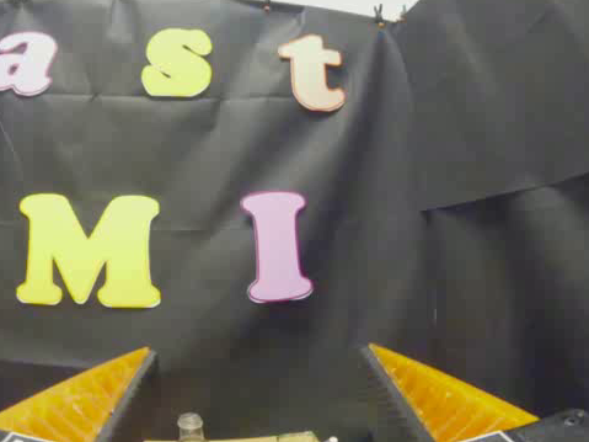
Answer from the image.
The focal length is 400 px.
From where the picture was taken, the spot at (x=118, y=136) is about 93.9 centimeters away.
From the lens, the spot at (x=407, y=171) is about 114.4 centimeters away.
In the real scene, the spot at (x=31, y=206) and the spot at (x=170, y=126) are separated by 44.0 centimeters, point to point.
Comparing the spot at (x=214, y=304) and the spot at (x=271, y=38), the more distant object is the spot at (x=271, y=38).
